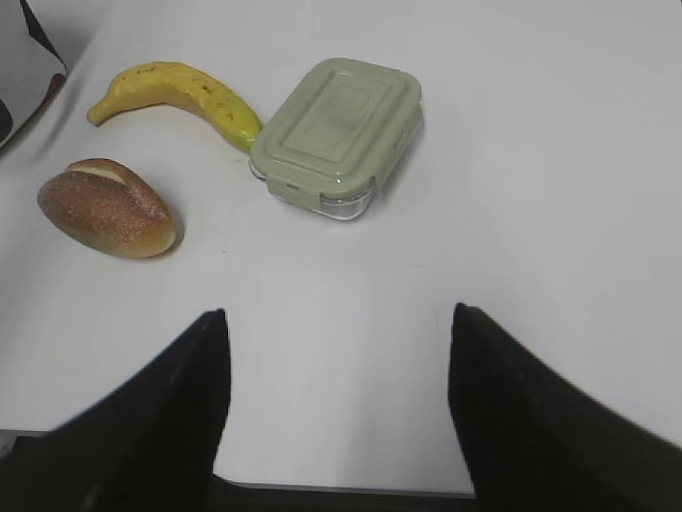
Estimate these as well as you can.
From the camera's viewpoint, the farther of the banana and the bread is the banana.
To fit around the bread, the fingers should spread 2.5 inches.
The actual length of the bread is close to 3.7 inches.
Straight-line distance, the banana at pixel (160, 82) to the bread at pixel (98, 202): 6.6 inches.
